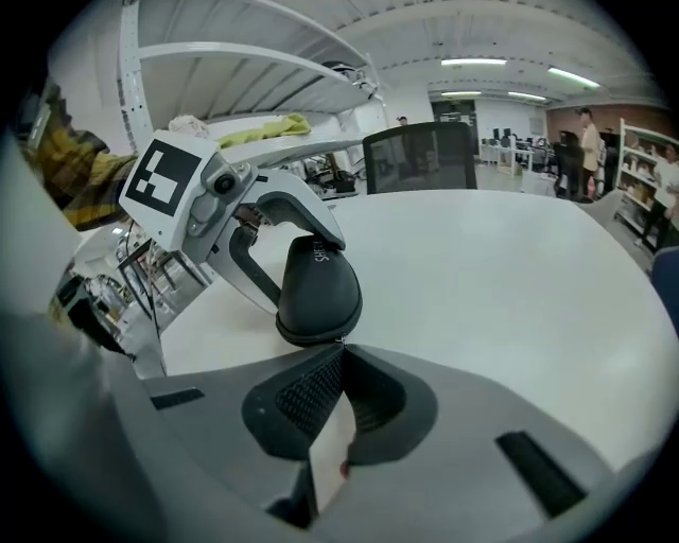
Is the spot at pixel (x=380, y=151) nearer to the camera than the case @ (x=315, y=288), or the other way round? case @ (x=315, y=288)
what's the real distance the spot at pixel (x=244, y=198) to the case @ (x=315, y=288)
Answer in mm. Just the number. 104
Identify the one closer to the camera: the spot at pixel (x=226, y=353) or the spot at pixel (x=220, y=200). spot at pixel (x=220, y=200)
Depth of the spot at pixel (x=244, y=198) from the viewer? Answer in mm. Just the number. 124
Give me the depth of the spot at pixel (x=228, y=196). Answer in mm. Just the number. 110
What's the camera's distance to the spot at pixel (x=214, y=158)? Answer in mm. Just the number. 90
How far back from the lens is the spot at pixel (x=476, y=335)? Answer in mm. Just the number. 101
